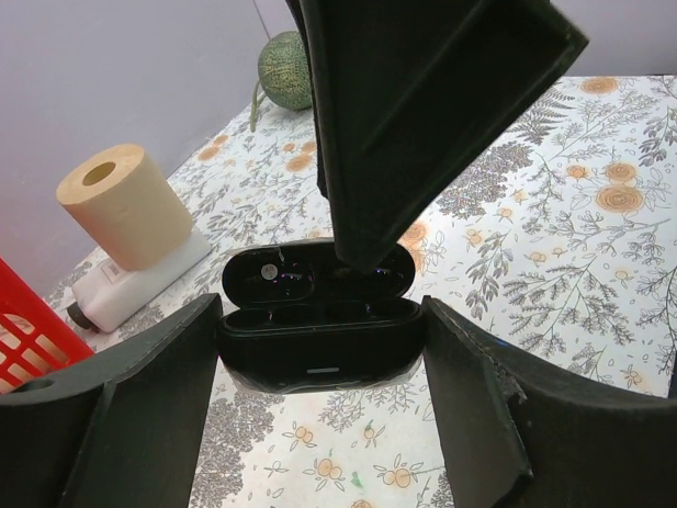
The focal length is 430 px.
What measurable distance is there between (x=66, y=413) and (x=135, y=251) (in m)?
0.47

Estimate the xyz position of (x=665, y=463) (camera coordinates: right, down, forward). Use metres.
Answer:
(0.036, 0.023, 0.049)

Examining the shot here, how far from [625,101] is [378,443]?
0.49 metres

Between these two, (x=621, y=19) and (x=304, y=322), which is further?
(x=621, y=19)

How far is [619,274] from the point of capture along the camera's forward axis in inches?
14.70

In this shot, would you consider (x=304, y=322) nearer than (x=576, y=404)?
No

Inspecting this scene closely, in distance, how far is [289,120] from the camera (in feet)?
2.44

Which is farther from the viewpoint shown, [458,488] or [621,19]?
[621,19]

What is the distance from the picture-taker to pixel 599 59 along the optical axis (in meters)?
0.59

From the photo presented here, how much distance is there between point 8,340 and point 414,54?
404 millimetres

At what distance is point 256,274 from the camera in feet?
0.46

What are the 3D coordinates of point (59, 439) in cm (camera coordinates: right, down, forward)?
(-3.8, 2.6, 5.7)

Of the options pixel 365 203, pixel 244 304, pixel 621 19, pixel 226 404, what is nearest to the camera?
pixel 365 203

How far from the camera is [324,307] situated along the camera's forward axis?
0.14 meters

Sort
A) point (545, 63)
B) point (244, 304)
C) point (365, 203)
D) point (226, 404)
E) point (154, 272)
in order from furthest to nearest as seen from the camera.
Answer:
point (154, 272)
point (226, 404)
point (244, 304)
point (365, 203)
point (545, 63)

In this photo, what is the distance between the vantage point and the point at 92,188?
1.435 ft

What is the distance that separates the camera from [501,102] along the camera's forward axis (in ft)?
0.33

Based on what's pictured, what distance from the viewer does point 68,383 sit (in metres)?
0.07

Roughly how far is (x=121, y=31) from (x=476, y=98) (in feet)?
2.37

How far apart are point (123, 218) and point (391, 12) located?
42.9 cm

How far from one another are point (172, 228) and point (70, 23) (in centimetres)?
35.9

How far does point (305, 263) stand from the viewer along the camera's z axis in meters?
0.14

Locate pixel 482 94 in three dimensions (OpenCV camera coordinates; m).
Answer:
(0.034, -0.037, 0.101)
